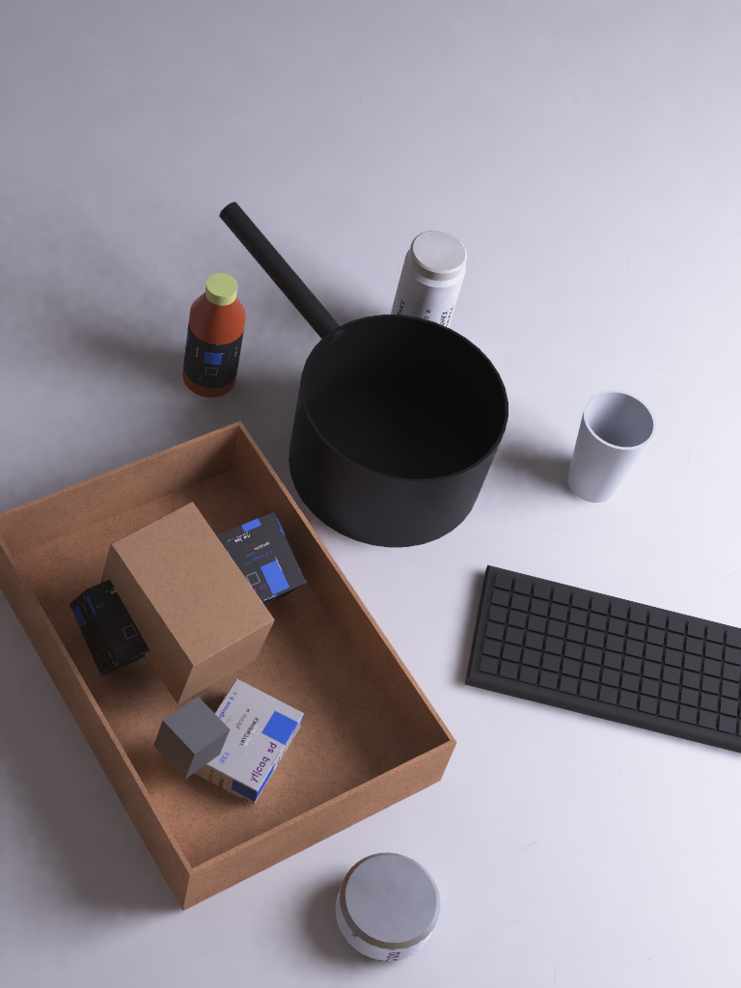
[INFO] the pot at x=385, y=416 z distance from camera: 6.0 feet.
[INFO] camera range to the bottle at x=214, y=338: 5.7 feet.
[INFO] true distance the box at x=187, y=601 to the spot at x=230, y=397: 1.2 feet.
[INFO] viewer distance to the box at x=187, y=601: 5.0 feet.
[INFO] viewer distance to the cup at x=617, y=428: 5.9 feet.
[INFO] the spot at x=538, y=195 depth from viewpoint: 6.7 feet.
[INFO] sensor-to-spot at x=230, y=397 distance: 6.0 feet.
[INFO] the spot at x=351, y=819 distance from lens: 5.1 feet.
